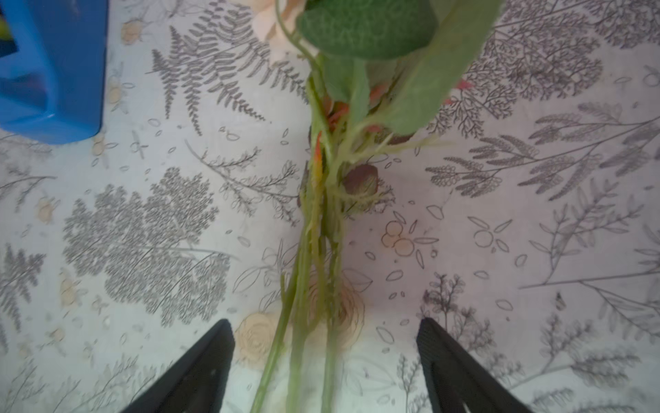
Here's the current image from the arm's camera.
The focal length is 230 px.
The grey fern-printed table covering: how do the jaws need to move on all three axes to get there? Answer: right 8.6cm, up 2.3cm, forward 2.9cm
